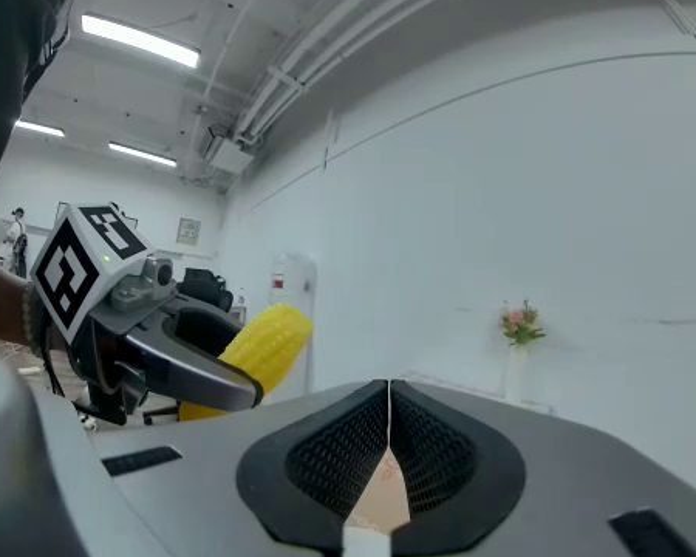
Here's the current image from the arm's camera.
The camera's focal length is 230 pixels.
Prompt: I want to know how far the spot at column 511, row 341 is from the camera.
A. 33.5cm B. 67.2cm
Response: B.

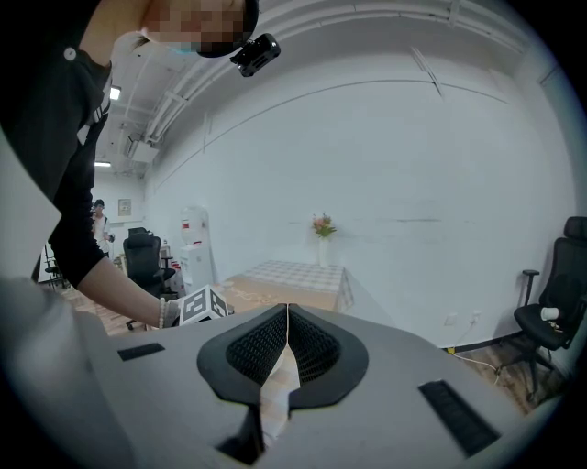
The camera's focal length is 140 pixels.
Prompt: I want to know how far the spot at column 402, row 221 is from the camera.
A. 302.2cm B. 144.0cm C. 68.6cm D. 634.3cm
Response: C.

